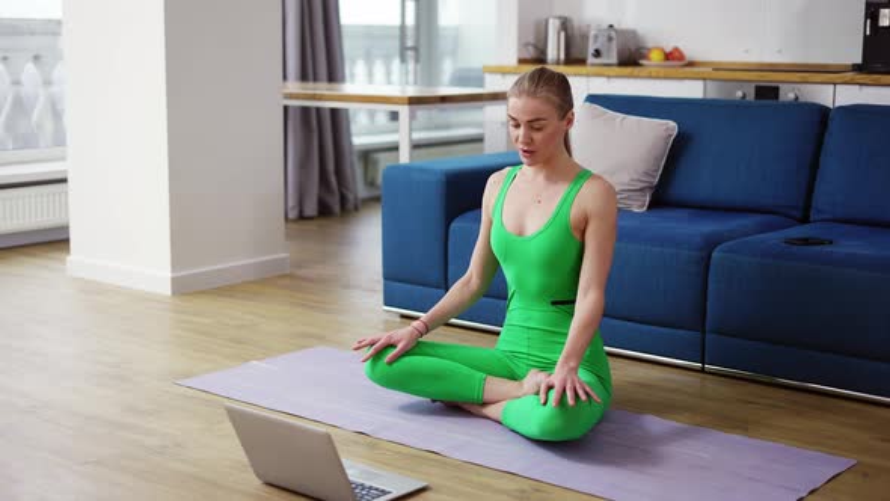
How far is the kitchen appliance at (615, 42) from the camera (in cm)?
625.4
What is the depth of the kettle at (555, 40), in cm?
650.8
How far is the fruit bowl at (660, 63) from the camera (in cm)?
607.4
